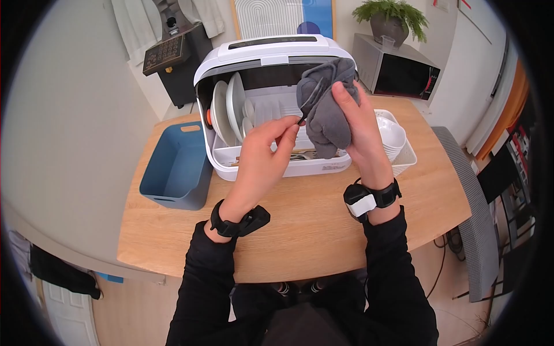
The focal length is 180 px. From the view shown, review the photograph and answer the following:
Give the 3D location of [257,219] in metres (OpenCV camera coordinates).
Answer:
(-0.020, 0.082, 0.274)

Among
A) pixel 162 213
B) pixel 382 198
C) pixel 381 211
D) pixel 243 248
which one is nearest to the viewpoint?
pixel 382 198

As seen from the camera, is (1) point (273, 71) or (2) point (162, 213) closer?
(2) point (162, 213)

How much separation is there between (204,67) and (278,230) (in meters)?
0.391

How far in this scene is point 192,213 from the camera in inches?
16.53

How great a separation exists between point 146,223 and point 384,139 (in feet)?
2.285

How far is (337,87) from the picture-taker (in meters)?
0.182

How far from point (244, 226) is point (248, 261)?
124 millimetres

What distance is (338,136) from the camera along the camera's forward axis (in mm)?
198

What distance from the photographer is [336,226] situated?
1.201 feet

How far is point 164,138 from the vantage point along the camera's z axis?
46.8 cm

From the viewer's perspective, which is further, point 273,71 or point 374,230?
point 273,71

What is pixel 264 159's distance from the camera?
216 millimetres

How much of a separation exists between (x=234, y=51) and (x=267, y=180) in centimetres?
26.7

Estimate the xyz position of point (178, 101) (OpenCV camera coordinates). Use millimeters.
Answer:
(-524, -379, 861)

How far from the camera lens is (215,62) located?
303 millimetres

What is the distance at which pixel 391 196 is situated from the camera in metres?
0.226

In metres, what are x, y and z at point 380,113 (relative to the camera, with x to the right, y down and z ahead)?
(0.328, -0.164, 0.438)

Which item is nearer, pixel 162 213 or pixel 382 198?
pixel 382 198

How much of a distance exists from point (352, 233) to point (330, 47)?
1.316 feet

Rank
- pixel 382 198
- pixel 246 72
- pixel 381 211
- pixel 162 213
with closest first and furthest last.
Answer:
pixel 382 198 → pixel 381 211 → pixel 162 213 → pixel 246 72

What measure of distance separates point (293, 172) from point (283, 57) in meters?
0.259

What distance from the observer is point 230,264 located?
0.298 metres
